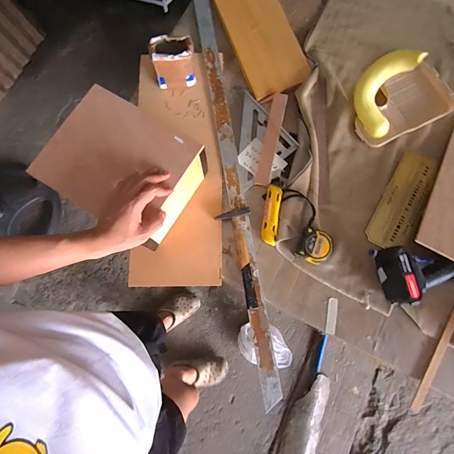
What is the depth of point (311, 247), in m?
0.60
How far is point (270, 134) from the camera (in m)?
0.67
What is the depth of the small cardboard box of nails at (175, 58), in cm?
67.1
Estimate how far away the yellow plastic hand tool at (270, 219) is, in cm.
64.2
